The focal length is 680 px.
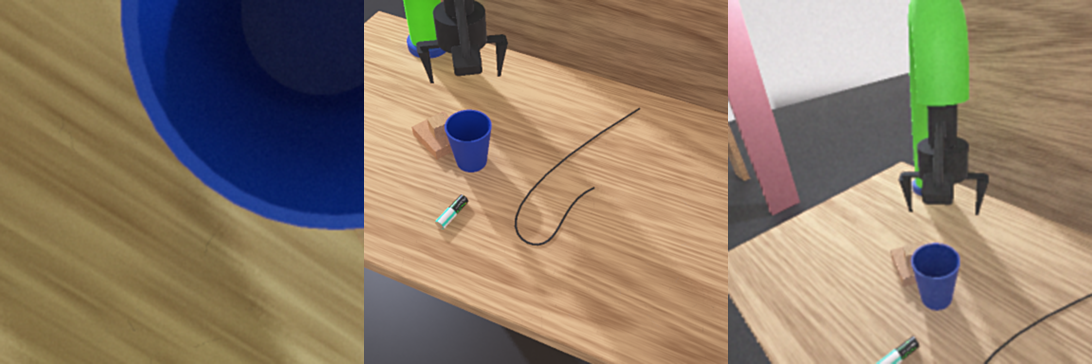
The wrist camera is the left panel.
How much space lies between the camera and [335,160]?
0.153m

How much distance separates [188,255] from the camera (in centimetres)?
23.0

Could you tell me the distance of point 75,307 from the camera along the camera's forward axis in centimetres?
24.1

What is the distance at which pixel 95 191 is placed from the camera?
9.02 inches

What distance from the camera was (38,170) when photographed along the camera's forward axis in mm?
230
